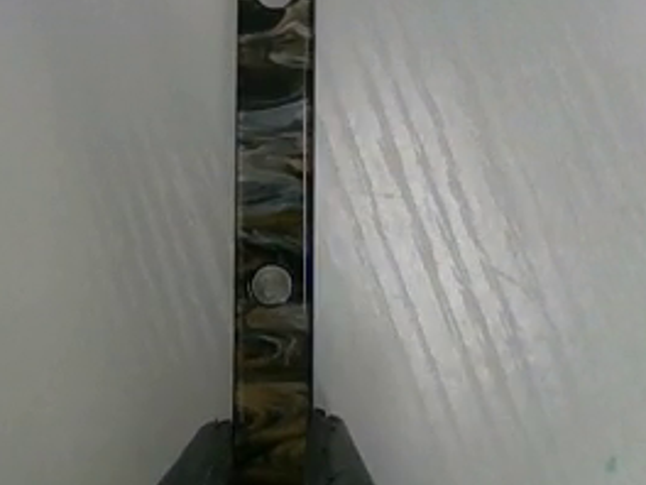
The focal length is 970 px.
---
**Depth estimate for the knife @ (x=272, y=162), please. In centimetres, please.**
15 cm

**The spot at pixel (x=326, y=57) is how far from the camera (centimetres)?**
15 cm

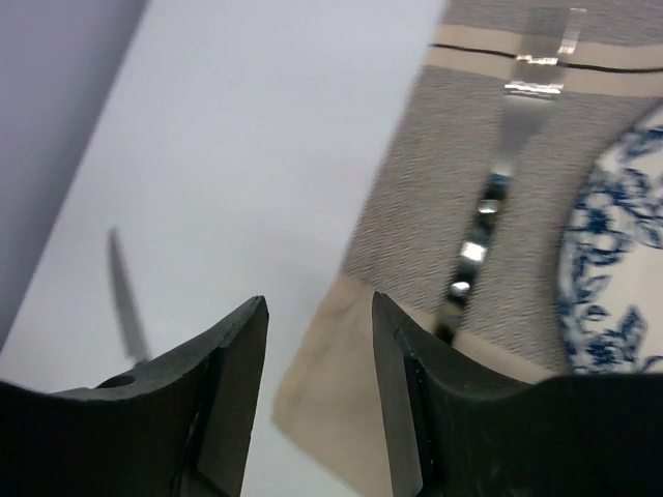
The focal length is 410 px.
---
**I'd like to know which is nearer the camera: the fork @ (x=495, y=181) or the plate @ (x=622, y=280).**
the plate

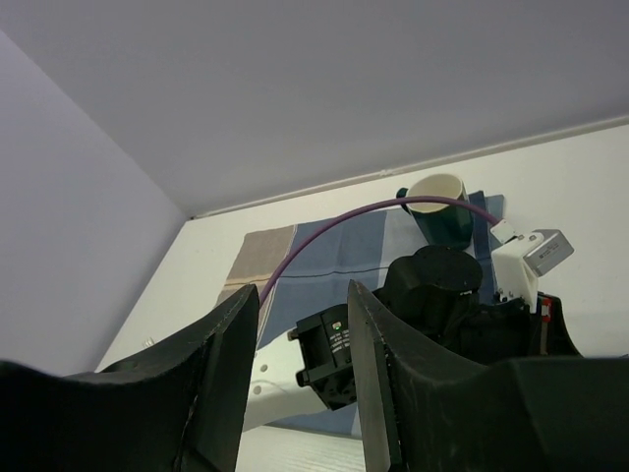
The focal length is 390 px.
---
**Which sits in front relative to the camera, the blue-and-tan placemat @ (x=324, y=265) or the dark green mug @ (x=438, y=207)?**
the dark green mug

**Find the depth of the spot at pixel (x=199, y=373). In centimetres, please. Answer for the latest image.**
7 cm

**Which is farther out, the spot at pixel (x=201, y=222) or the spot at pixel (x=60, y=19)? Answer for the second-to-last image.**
the spot at pixel (x=60, y=19)

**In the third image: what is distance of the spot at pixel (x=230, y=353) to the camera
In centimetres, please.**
10 cm

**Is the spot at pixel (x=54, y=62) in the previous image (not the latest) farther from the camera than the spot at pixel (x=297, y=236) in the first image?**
yes

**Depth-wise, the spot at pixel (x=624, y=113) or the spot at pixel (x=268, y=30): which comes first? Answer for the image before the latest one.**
the spot at pixel (x=624, y=113)

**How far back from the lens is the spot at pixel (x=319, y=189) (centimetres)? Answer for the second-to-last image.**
27 cm

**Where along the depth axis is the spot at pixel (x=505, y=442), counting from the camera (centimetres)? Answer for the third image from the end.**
15 cm

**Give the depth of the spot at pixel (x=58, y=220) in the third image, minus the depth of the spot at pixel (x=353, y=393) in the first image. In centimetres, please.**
70 cm

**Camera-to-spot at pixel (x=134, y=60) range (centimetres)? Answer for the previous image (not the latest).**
38 cm

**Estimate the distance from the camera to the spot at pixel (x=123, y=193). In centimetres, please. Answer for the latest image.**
99 cm

